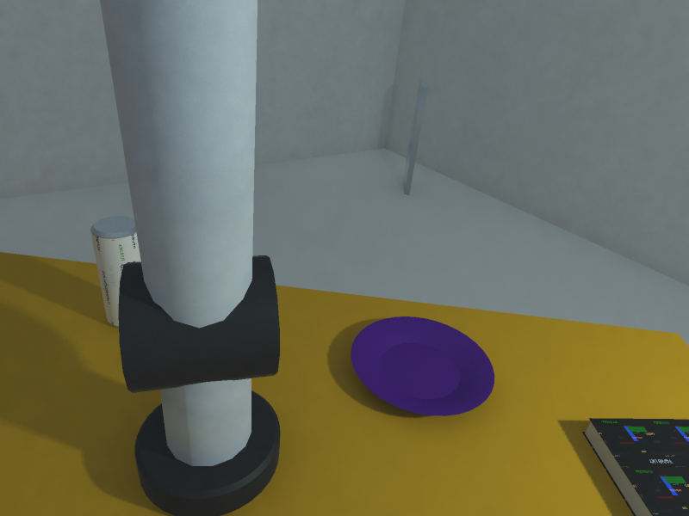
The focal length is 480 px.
Please tell me the depth of the plate at (422, 365) as seen from the camera.
Options: 286 mm | 584 mm
-> 584 mm
Given point (685, 445) and point (424, 297), return the one closer to the camera.
Options: point (685, 445) | point (424, 297)
-> point (685, 445)
In this picture, how far from the camera is point (137, 14)?
Options: 209 mm | 517 mm | 133 mm | 329 mm
-> 209 mm
Can you estimate how far the plate at (422, 365) is from point (137, 14)?
Options: 483 mm | 285 mm | 168 mm | 99 mm
-> 483 mm
Is point (179, 308) more distant from the camera than 100 mm?
Options: No | Yes
-> Yes
What is the distance between the camera and point (521, 243)?
Options: 4449 mm | 2698 mm
-> 2698 mm
